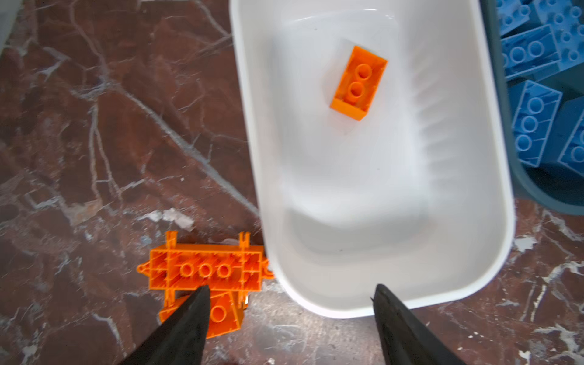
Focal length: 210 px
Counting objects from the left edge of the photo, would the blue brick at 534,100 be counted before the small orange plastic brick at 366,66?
no
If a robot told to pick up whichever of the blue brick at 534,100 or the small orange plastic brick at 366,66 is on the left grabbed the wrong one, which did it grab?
the blue brick
